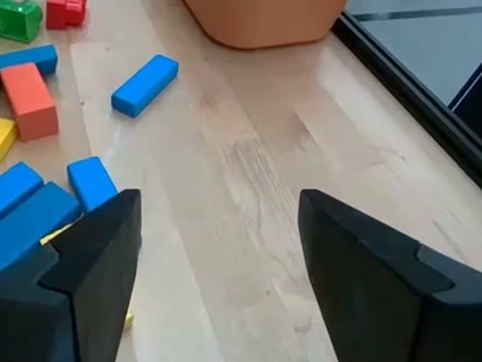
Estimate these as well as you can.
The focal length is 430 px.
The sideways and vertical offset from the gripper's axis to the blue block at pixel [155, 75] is 1.3in left and 1.3in down.
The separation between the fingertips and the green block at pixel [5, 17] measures 15.0in.
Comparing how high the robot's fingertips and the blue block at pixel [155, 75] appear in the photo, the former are lower.
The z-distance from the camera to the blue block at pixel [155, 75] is 15.3in.
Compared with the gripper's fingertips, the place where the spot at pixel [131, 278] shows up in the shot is lower.
